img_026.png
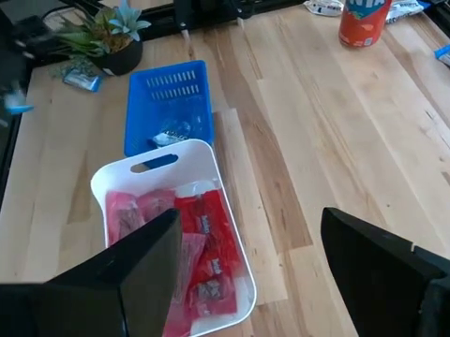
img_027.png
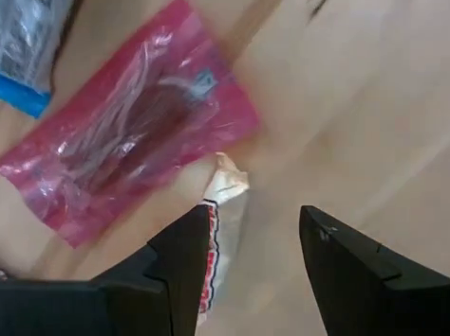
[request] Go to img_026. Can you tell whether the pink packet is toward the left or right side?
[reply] left
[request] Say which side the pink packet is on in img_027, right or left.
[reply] left
